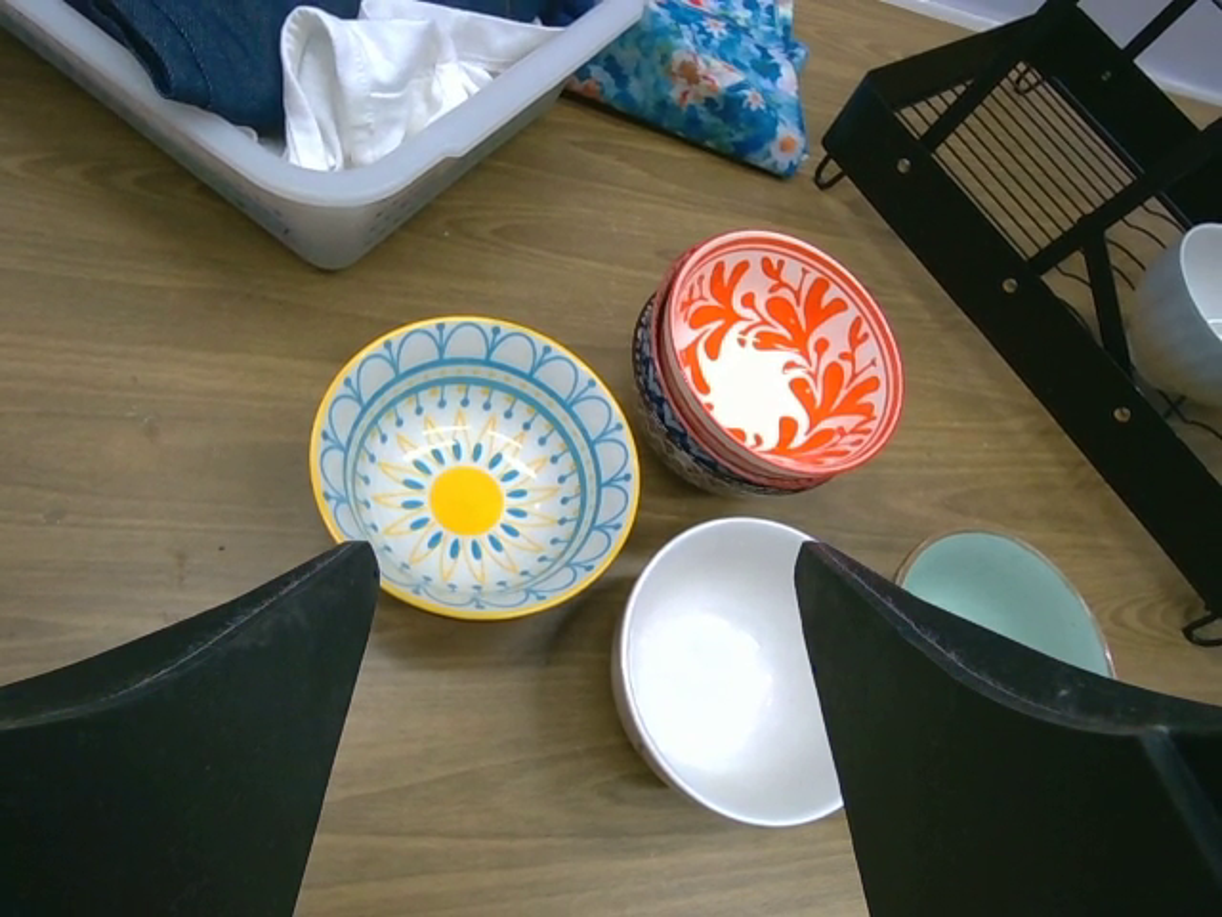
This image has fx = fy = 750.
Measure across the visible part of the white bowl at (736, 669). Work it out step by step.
Real size: about 10.9 cm
Edges: (702, 525), (737, 821)
Apparent size = sqrt((737 - 702)^2 + (821 - 525)^2) = 298 px
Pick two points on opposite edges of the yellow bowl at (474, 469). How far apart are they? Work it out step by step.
Real size: about 12.0 cm
Edges: (363, 349), (589, 585)
Apparent size = sqrt((589 - 363)^2 + (585 - 349)^2) = 327 px
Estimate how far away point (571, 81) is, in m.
0.445
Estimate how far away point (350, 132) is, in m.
0.280
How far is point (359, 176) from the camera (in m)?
0.267
